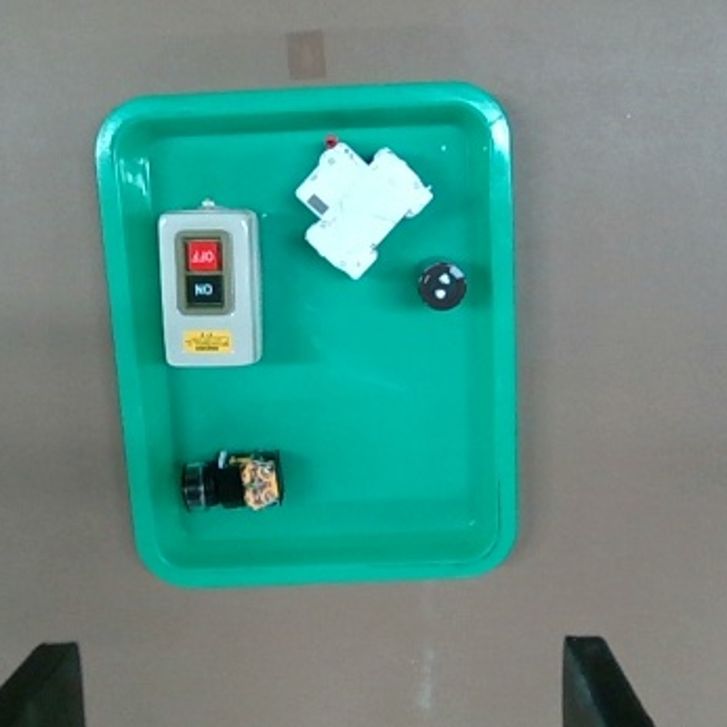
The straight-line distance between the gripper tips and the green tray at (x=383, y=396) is 0.407m.
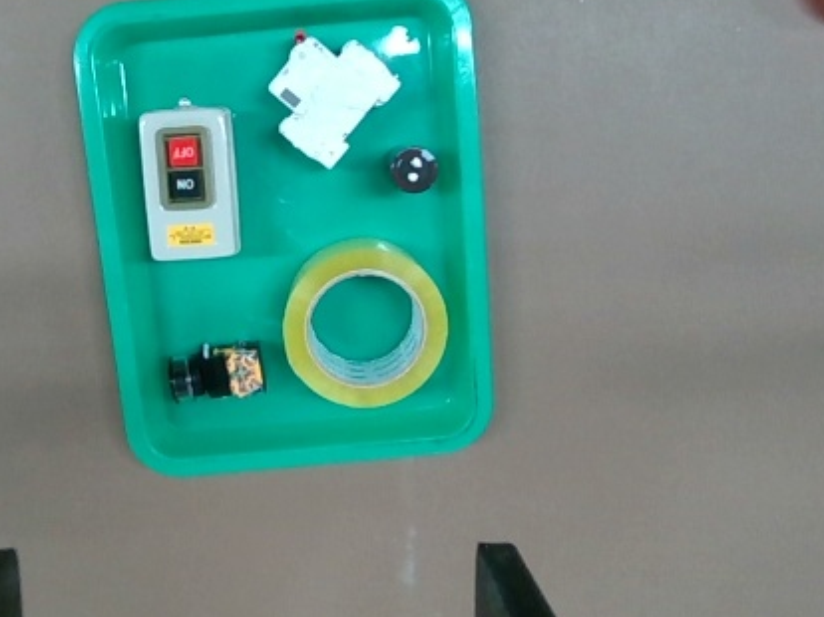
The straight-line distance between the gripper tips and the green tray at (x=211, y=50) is 0.426m.
